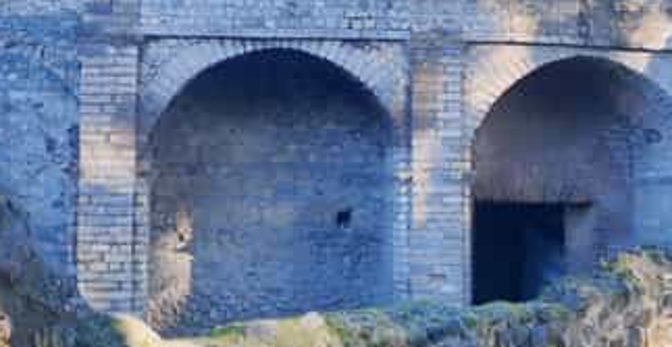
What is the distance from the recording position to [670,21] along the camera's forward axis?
12.9 m

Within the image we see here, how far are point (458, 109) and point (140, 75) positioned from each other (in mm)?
3250

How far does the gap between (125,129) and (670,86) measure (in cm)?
589

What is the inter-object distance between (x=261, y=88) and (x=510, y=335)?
778 cm

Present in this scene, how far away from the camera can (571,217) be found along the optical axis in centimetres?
1407

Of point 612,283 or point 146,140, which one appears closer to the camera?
point 612,283

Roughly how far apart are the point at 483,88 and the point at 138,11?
362cm

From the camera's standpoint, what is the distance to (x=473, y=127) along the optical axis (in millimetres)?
12294

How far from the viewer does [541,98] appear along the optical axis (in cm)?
1388

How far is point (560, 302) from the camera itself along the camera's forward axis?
638cm

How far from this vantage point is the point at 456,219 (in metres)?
12.2

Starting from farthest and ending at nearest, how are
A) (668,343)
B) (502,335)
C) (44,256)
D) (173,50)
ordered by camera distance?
(173,50) > (668,343) > (502,335) > (44,256)

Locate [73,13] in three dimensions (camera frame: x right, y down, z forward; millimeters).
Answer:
(-2905, -1778, 13194)

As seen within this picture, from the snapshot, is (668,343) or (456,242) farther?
(456,242)

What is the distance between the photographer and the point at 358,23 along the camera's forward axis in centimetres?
1214

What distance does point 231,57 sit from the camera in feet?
39.4

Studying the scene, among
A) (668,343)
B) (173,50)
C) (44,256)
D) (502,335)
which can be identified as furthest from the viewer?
(173,50)

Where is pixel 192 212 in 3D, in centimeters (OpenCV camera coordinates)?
(-156, 43, 1308)

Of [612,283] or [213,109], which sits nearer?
[612,283]

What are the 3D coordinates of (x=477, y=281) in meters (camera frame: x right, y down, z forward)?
(1.81, 1.38, 15.34)

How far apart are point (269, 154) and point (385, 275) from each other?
6.24 feet

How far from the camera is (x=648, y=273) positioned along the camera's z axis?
7.05m

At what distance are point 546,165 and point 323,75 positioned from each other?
2836 millimetres
